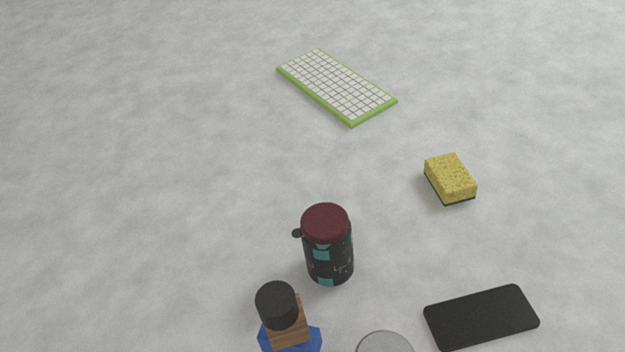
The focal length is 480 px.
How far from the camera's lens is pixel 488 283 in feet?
2.44

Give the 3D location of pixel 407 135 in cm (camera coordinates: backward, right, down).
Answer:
(-99.6, 19.4, -8.3)

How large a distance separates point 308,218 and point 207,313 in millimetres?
229

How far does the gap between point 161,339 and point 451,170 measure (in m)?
0.56

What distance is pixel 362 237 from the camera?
82.9 centimetres

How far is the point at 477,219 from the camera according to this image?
0.83 m

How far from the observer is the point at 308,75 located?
1153 millimetres

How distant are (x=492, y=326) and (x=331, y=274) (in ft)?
0.79

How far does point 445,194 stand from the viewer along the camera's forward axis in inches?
32.77

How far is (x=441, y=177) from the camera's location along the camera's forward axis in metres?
0.86

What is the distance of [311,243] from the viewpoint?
695 mm

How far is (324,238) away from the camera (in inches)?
26.72

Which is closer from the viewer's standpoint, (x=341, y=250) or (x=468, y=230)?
(x=341, y=250)

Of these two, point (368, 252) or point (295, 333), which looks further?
point (368, 252)

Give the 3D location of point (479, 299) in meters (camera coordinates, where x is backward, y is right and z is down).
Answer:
(-0.718, 0.247, 0.183)

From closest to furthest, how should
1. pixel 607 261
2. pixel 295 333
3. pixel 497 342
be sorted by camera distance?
pixel 295 333, pixel 497 342, pixel 607 261

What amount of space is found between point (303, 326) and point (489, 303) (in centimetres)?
30.4
